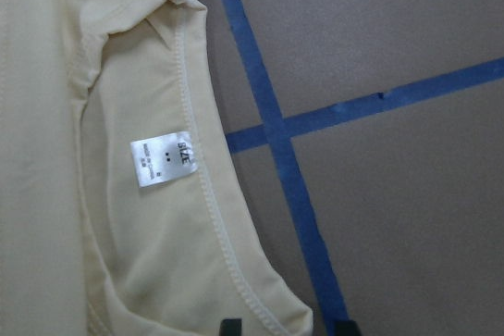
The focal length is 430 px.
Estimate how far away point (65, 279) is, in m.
0.170
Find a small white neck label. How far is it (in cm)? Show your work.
Position in the image: (165, 157)
Edges: (134, 165), (192, 151)
Size in pixels = √((192 - 134)² + (165 - 151)²) = 60 px
Physical size ≈ 2.6 cm
Depth = focal length · physical size / size in pixels = 430 · 2.6 / 60 = 18.6 cm
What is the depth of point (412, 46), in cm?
20.8
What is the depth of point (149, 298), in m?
0.170
